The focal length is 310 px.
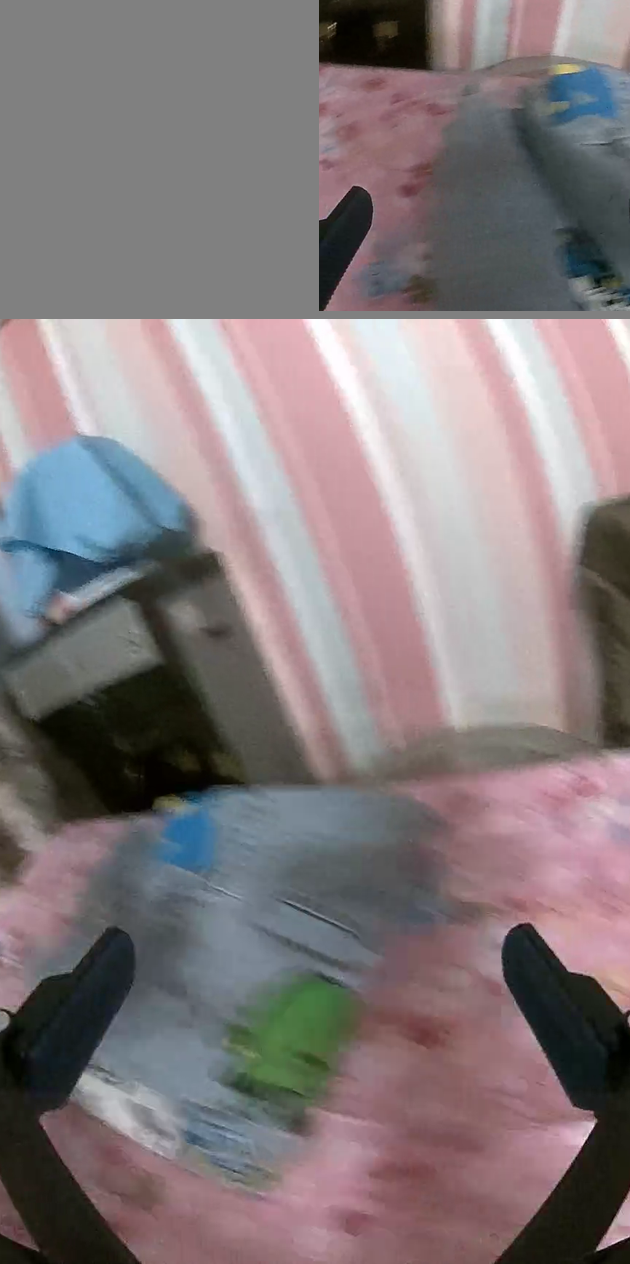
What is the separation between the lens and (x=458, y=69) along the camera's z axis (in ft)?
3.21

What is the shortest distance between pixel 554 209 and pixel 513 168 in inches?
1.86

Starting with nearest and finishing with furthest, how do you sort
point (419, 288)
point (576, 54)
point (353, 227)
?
point (353, 227) → point (419, 288) → point (576, 54)

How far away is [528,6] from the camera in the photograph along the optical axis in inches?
31.79

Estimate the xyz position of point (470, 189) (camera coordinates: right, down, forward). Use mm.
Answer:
(-3, 26, 243)

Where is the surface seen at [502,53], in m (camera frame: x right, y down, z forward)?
(0.084, -0.313, 0.929)

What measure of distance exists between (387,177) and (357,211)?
0.21m

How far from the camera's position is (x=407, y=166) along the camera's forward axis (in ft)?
1.04

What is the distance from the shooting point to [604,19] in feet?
2.69

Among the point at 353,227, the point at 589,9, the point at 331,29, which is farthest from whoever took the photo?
the point at 589,9

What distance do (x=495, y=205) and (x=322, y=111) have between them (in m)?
0.27

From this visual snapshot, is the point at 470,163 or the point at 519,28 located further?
the point at 519,28

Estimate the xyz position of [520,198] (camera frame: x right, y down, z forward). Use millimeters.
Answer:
(34, 33, 235)

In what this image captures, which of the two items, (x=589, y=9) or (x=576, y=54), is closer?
(x=589, y=9)

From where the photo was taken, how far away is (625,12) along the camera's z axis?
2.601 feet

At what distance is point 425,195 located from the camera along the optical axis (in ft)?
0.97

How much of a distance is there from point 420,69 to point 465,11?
0.31m

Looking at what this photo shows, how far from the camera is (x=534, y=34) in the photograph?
2.867 feet

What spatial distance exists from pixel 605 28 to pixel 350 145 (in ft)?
2.71

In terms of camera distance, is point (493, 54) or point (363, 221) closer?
point (363, 221)

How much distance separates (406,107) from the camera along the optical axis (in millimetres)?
384

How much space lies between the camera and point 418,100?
0.39 m

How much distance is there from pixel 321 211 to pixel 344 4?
0.43 meters
